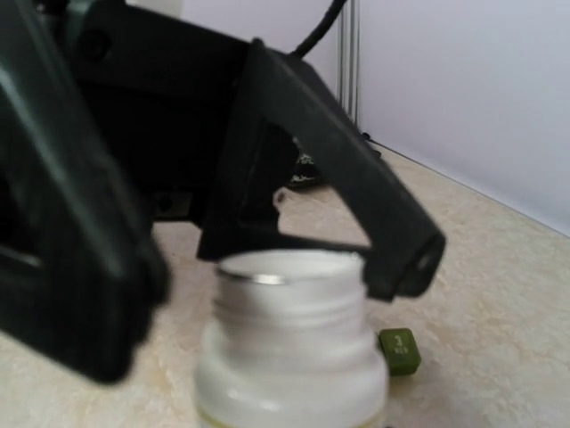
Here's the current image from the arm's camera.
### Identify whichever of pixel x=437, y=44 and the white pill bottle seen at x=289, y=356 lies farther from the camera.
pixel x=437, y=44

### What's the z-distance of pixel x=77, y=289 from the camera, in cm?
approximately 4.3 cm

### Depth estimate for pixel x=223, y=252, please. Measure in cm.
approximately 13.8 cm

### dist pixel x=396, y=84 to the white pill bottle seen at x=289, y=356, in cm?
approximately 82.5 cm

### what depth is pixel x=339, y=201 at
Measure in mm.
approximately 648 mm

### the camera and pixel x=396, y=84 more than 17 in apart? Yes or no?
yes

